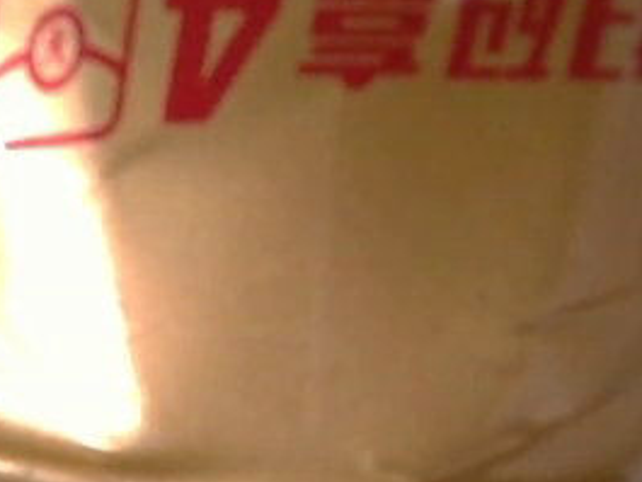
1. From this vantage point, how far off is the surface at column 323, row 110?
That's 0.049 m.
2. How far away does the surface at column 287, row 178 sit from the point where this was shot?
0.049 m or so.
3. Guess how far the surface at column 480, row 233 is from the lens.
Around 0.051 m.
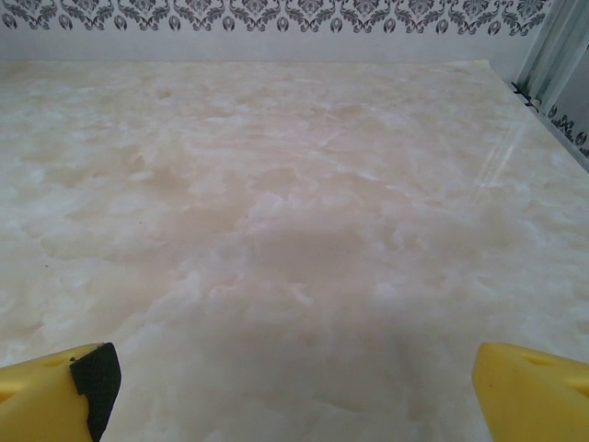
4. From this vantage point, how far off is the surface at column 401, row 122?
That's 0.338 m.
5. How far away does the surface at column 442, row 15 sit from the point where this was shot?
0.395 m or so.
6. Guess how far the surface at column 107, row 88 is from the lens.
Around 0.375 m.
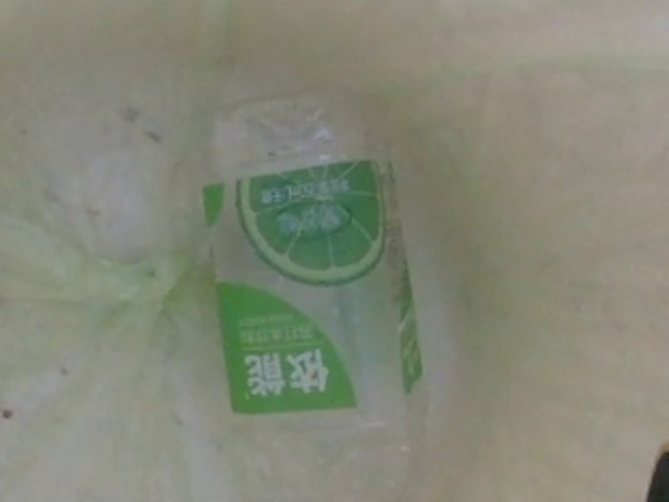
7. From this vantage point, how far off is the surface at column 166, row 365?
That's 0.288 m.
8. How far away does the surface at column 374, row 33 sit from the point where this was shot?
0.215 m or so.
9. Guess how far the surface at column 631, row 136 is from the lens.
Around 0.180 m.
